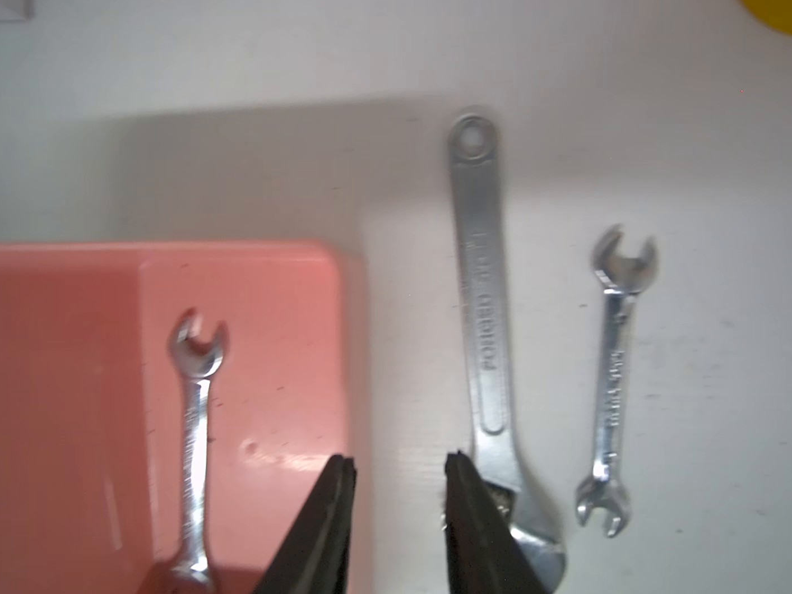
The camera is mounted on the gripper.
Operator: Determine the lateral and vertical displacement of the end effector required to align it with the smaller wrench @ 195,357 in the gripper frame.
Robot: left 0.118 m, down 0.061 m
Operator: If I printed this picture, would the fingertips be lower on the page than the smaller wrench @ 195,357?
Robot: yes
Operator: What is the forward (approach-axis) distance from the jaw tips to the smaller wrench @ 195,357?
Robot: 0.115 m
